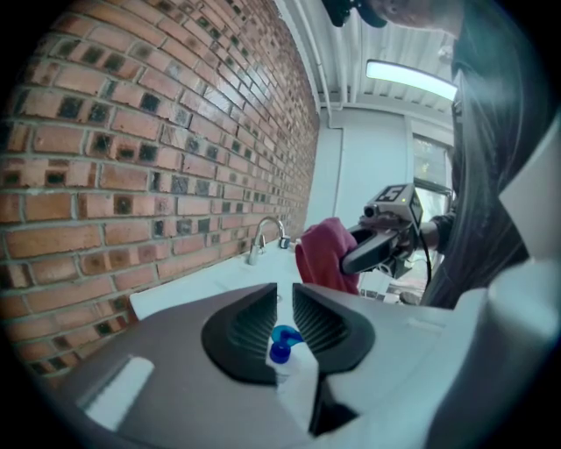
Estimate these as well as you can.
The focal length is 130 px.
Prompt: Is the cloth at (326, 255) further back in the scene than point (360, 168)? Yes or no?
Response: no

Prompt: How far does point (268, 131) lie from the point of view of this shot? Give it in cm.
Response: 63.5 cm

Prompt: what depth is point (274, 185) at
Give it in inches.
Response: 33.1 in

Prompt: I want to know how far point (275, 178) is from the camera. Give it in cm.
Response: 82.7 cm

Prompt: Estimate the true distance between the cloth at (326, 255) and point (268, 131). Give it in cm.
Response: 73.1 cm

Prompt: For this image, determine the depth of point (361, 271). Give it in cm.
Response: 15.0 cm

